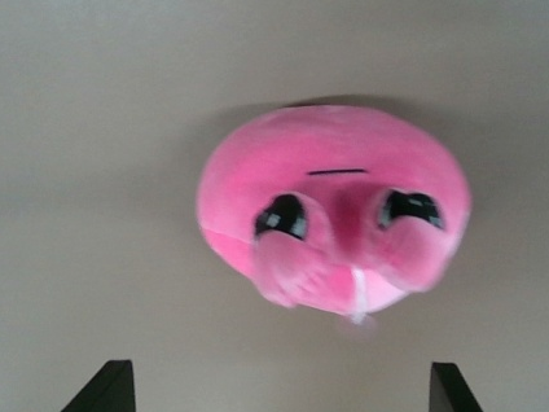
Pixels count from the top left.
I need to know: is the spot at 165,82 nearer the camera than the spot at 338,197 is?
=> no
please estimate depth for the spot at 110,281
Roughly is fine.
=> 0.49 meters
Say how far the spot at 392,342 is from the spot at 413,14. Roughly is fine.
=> 0.31 meters
